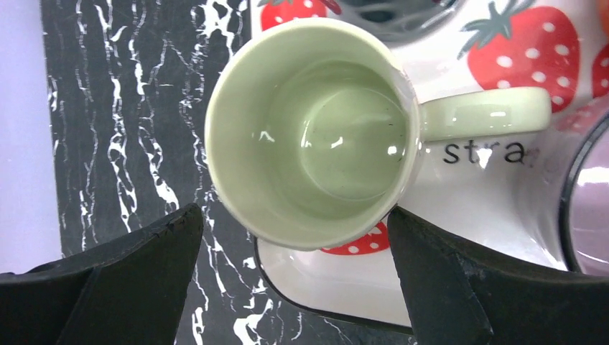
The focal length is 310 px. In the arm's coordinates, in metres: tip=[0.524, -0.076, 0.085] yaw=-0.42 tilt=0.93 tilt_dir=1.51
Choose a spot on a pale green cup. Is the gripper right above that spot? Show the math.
Pale green cup: pixel (320, 125)
Going straight down, the gripper lands at: (335, 199)
Offset right in the picture ≈ 0.002 m
Offset up in the picture ≈ 0.045 m
Picture right, in the arm's axes = (cos(yaw), sin(yaw)) = (cos(-0.42), sin(-0.42)) = (0.913, -0.408)
Picture up, in the arm's axes = (-sin(yaw), cos(yaw)) = (0.408, 0.913)
Move = offset right * picture right + offset up * picture up = 0.002 * (0.913, -0.408) + 0.045 * (0.408, 0.913) = (0.020, 0.040) m
Target = tip + move = (0.524, -0.076) + (0.020, 0.040) = (0.544, -0.036) m
Distance to move = sqrt(0.020^2 + 0.040^2) = 0.045 m
Lined up (within 0.02 m)? 0.045 >= 0.02, so no
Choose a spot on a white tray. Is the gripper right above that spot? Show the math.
White tray: pixel (343, 287)
Going straight down, the gripper lands at: (335, 199)
Offset right in the picture ≈ 0.006 m
Offset up in the picture ≈ -0.056 m
Picture right, in the arm's axes = (cos(yaw), sin(yaw)) = (cos(-0.42), sin(-0.42)) = (0.913, -0.408)
Picture up, in the arm's axes = (-sin(yaw), cos(yaw)) = (0.408, 0.913)
Move = offset right * picture right + offset up * picture up = 0.006 * (0.913, -0.408) + (-0.056) * (0.408, 0.913) = (-0.017, -0.054) m
Target = tip + move = (0.524, -0.076) + (-0.017, -0.054) = (0.507, -0.130) m
Distance to move = sqrt((-0.017)^2 + (-0.054)^2) = 0.057 m
Lined up (within 0.02 m)? 0.057 >= 0.02, so no
